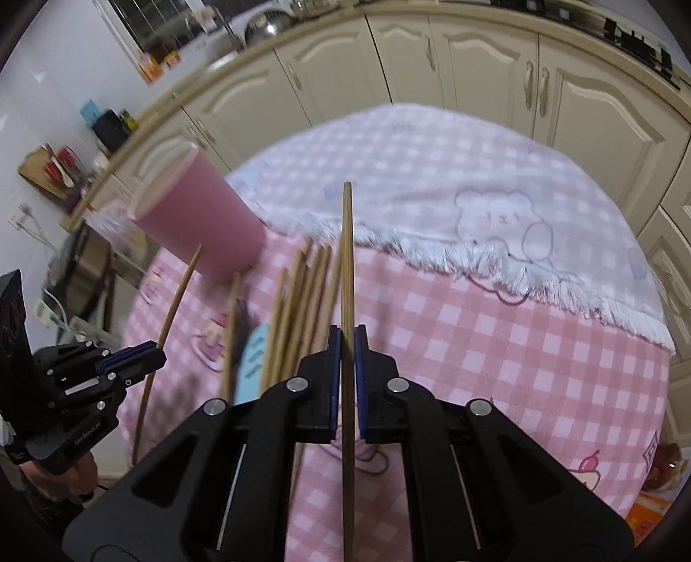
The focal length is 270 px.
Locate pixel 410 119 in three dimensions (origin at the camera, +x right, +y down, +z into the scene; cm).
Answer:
(7.2, -16.8, 26.8)

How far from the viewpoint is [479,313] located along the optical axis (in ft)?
0.50

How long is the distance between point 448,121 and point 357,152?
109 mm

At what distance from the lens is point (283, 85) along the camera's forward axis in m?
0.90

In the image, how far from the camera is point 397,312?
17.0 cm

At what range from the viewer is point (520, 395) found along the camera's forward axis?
11.8cm

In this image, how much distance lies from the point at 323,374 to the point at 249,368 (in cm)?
10.9

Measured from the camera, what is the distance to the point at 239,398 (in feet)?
0.53

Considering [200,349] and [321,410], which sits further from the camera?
[200,349]

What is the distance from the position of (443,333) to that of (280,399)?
0.11 metres

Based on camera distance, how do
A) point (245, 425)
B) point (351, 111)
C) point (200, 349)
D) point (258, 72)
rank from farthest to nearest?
1. point (351, 111)
2. point (258, 72)
3. point (200, 349)
4. point (245, 425)

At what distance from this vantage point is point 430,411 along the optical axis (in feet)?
0.21

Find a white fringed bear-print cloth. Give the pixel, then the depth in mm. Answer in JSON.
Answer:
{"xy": [454, 190], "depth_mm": 200}

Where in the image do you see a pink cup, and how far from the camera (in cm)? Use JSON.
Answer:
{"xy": [203, 227], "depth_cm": 18.2}

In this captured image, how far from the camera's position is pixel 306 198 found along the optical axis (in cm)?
25.0

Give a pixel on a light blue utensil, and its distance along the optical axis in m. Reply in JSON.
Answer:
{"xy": [255, 359], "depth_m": 0.173}

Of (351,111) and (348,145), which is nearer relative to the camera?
(348,145)

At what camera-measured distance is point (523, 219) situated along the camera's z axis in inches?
6.53

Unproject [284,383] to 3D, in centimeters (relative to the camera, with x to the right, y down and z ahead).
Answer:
(-2.1, 3.8, 7.9)

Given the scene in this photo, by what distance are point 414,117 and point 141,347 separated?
35.3 cm
